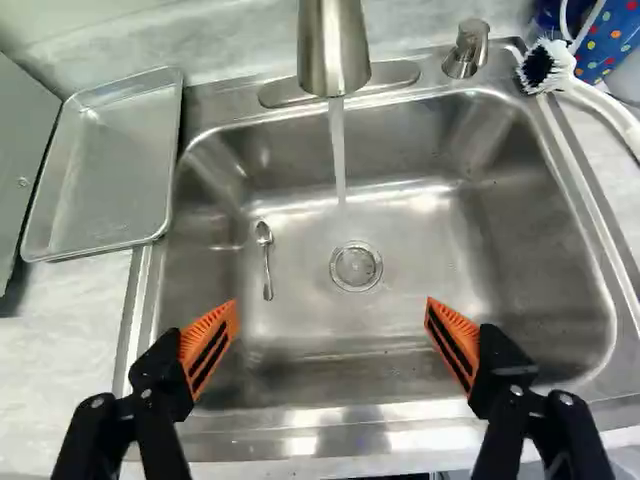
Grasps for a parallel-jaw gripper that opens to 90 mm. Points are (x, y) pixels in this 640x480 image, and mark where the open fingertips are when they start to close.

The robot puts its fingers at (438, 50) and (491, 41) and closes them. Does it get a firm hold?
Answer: Yes

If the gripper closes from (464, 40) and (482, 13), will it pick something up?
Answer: No

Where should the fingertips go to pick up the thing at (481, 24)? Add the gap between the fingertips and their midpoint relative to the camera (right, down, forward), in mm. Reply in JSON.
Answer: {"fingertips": [[446, 44], [490, 56]], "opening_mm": 66, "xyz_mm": [206, -295, 346]}

